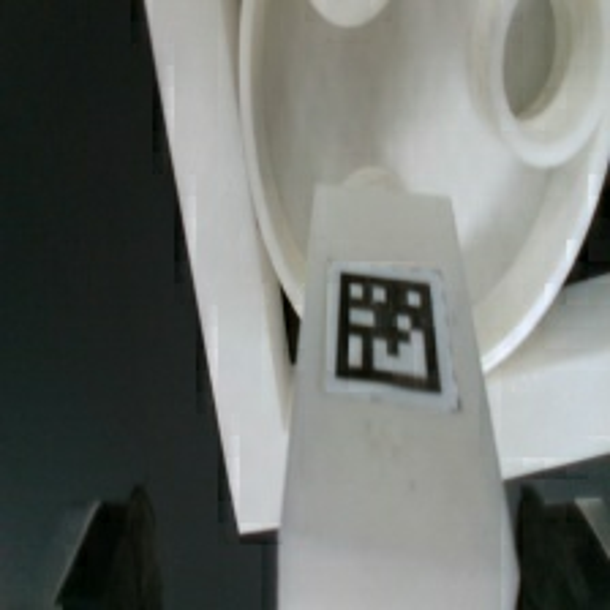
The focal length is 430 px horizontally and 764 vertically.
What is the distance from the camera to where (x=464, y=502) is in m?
0.069

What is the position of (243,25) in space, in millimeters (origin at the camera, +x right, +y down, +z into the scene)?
(-18, -41, 116)

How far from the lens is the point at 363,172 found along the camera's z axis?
140 millimetres

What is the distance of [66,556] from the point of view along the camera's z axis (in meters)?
0.068

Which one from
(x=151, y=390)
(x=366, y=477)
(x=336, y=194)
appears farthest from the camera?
(x=151, y=390)

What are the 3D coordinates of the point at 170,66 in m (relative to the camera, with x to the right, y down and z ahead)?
(-0.038, -0.036, 0.117)

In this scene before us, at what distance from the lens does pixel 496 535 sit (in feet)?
0.218

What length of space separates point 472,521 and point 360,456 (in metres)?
0.018

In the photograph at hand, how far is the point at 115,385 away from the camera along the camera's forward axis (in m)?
0.169

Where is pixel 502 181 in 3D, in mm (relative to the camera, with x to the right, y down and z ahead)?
(62, -22, 139)

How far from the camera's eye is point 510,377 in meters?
0.130

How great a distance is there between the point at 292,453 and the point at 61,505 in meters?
0.152

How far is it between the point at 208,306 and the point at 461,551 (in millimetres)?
87

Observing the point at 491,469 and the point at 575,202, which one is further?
the point at 575,202

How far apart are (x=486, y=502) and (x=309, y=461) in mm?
29

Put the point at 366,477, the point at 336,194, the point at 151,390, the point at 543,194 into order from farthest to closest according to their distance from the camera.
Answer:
1. the point at 151,390
2. the point at 543,194
3. the point at 336,194
4. the point at 366,477

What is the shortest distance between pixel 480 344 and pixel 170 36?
103mm

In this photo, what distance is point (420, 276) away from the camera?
0.320 feet

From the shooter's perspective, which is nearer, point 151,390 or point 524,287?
point 524,287

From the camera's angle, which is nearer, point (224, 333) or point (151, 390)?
point (224, 333)

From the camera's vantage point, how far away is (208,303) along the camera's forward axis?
130mm

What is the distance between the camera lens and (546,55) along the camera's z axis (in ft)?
0.430

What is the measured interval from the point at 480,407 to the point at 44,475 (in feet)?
0.577
